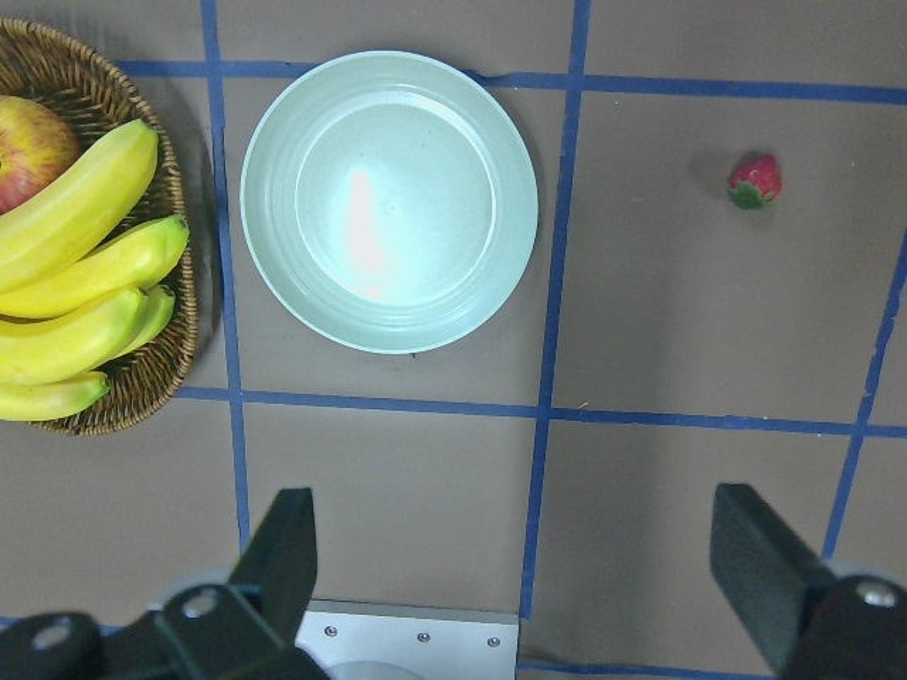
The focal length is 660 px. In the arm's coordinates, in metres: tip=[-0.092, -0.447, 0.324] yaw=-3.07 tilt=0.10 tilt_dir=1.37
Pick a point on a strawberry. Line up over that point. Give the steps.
Strawberry: at (754, 184)
Spot straight below the gripper: (503, 261)
Offset right in the image ≈ 0.158 m
Offset up in the image ≈ 0.050 m
Image right, in the arm's axes = (cos(yaw), sin(yaw)) = (cos(-3.07), sin(-3.07)) = (-0.997, -0.072)
Image up, in the arm's axes = (-sin(yaw), cos(yaw)) = (0.072, -0.997)
Move = offset right × image right + offset up × image up = 0.158 × (-0.997, -0.072) + 0.050 × (0.072, -0.997) = (-0.154, -0.061) m
New position = tip + move = (-0.092, -0.447) + (-0.154, -0.061) = (-0.246, -0.508) m
Length of the move = √((-0.154)² + (-0.061)²) = 0.166 m
Lined up before the move (within 0.02 m)? 0.166 ≥ 0.02, so no
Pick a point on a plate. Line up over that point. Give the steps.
Plate: at (389, 194)
Spot straight below the gripper: (503, 261)
Offset right in the image ≈ -0.078 m
Offset up in the image ≈ 0.045 m
Image right, in the arm's axes = (cos(yaw), sin(yaw)) = (cos(-3.07), sin(-3.07)) = (-0.997, -0.072)
Image up, in the arm's axes = (-sin(yaw), cos(yaw)) = (0.072, -0.997)
Move = offset right × image right + offset up × image up = -0.078 × (-0.997, -0.072) + 0.045 × (0.072, -0.997) = (0.081, -0.039) m
New position = tip + move = (-0.092, -0.447) + (0.081, -0.039) = (-0.011, -0.486) m
Length of the move = √(0.081² + (-0.039)²) = 0.090 m
Lined up before the move (within 0.02 m)? 0.090 ≥ 0.02, so no
